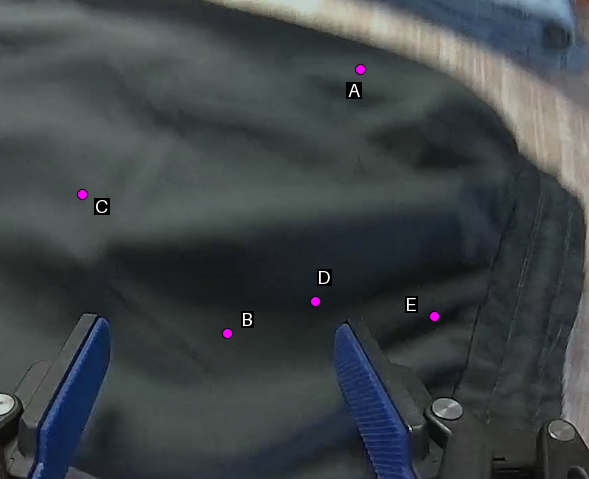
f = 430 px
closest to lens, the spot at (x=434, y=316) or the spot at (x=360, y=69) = spot at (x=434, y=316)
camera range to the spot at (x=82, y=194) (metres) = 0.156
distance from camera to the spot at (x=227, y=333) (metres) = 0.149
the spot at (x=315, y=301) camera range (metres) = 0.156
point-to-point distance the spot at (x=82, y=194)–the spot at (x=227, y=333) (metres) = 0.079
